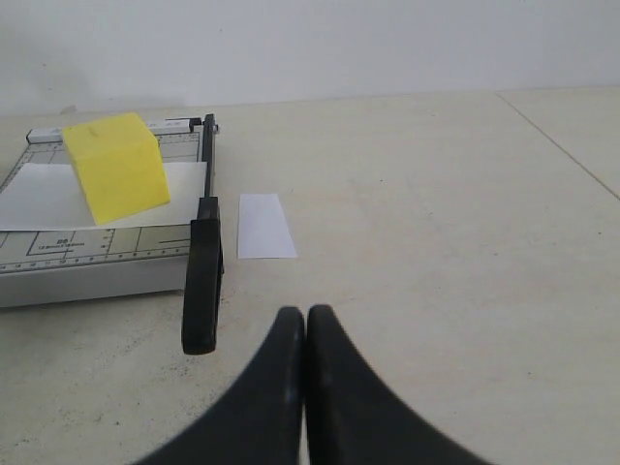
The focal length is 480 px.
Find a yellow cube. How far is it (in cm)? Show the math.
Position in the image: (112, 150)
Endpoints: (103, 118), (133, 213)
Size in pixels = √((133 - 103)² + (213 - 118)²) = 100 px
Physical size ≈ 8.1 cm
Distance from the camera = focal length · physical size / size in pixels = 480 · 8.1 / 100 = 38.9 cm
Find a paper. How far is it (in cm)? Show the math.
Position in the image: (265, 237)
Endpoints: (238, 226), (287, 226)
Size in pixels = 287 - 238 = 49 px
Physical size ≈ 4.4 cm
Distance from the camera = focal length · physical size / size in pixels = 480 · 4.4 / 49 = 43.1 cm
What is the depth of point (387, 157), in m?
0.533
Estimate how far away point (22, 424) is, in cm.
28.2
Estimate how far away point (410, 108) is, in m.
0.640
